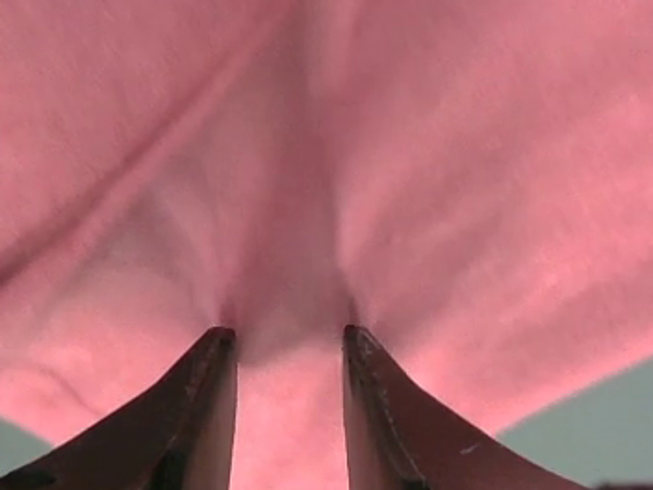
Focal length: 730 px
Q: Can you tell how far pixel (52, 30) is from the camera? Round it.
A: about 0.11 metres
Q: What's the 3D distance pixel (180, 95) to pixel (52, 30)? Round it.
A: about 0.02 metres
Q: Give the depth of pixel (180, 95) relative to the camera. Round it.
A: about 0.12 metres
